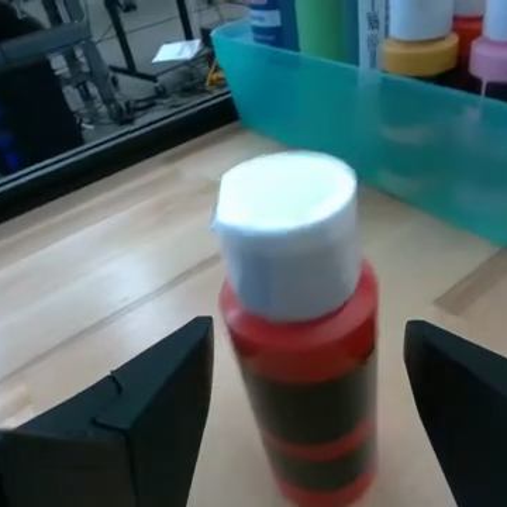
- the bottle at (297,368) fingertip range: 0.9 in
